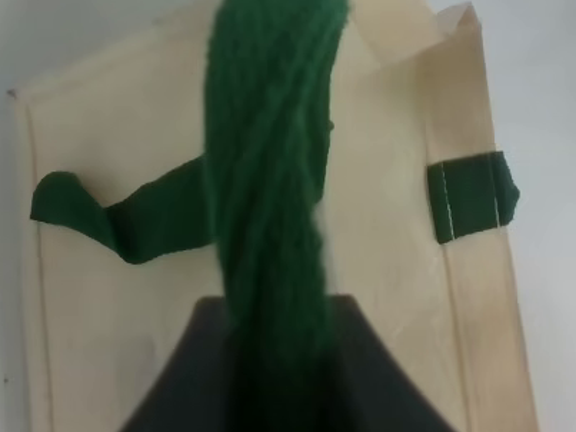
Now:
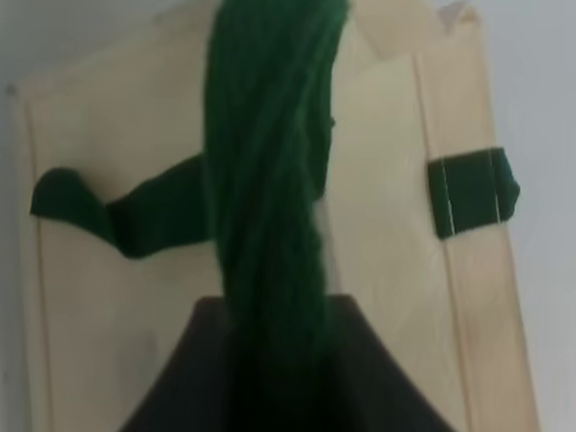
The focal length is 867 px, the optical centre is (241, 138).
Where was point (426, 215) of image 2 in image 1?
[426, 219]
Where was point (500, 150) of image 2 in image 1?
[500, 154]
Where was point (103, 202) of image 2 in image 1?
[102, 206]
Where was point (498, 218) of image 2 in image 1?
[497, 222]
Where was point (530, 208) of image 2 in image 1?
[532, 212]
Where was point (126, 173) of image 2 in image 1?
[125, 177]
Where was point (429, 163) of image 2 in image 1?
[428, 167]
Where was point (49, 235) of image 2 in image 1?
[49, 240]
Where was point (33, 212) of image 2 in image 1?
[33, 217]
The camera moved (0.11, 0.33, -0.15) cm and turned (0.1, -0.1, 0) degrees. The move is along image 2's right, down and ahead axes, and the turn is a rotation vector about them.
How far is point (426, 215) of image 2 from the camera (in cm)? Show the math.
Same point in image 1: (426, 219)
Lens distortion: small
Corrected for the turn = (426, 219) rotated by (-0.1, 0.1, 0) degrees = (428, 221)
Parallax in y = 221 - 215 = 6 px, too small to triangulate
Depth: about 47.8 cm
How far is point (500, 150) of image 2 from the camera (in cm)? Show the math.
Same point in image 1: (500, 154)
Lens distortion: small
Corrected for the turn = (500, 154) rotated by (-0.1, 0.1, 0) degrees = (502, 156)
Parallax in y = 156 - 150 = 6 px, too small to triangulate
Depth: about 50.0 cm
